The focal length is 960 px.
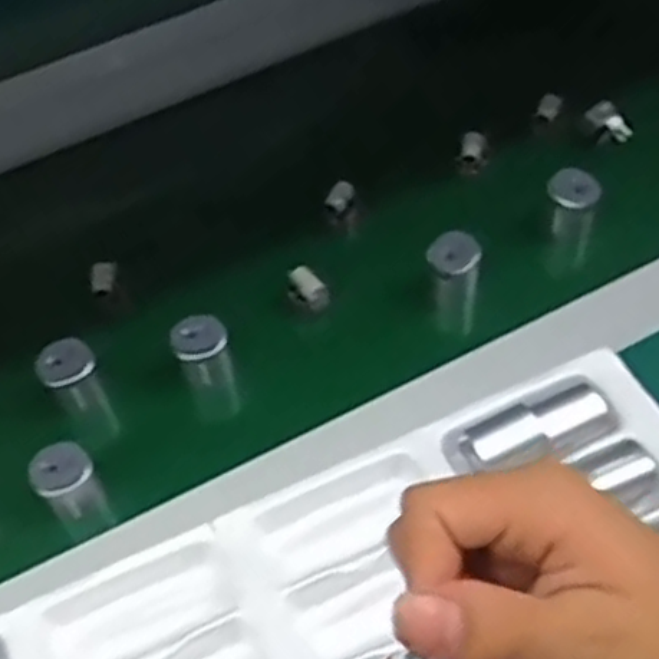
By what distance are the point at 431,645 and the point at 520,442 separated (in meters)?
0.240

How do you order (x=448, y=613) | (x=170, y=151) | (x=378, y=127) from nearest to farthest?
(x=448, y=613)
(x=170, y=151)
(x=378, y=127)

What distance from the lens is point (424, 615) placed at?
0.255m

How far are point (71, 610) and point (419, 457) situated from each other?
186 mm

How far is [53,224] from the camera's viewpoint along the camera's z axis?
104.9 cm

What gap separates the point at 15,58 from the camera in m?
1.675

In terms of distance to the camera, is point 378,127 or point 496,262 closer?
point 496,262

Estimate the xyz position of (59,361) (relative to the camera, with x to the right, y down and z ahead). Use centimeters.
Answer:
(-14.9, 1.7, 53.2)

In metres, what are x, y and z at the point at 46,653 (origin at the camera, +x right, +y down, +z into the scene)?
(-0.131, 0.151, 0.448)

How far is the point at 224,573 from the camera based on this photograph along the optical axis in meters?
0.467

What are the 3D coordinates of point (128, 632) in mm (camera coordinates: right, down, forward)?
(-95, 143, 457)

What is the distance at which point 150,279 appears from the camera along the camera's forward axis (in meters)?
1.079

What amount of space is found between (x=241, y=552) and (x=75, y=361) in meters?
0.148

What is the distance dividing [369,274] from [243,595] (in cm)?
23.8

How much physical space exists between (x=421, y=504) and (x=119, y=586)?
223 millimetres

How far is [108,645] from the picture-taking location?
453 mm

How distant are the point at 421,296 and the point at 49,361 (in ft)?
0.765

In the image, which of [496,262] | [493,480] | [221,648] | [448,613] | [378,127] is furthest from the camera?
[378,127]

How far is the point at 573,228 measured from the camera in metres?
0.606

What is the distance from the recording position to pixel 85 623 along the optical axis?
1.497ft

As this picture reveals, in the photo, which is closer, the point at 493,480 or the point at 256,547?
the point at 493,480

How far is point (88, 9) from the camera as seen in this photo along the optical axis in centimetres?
164.9

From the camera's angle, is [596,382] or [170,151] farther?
[170,151]
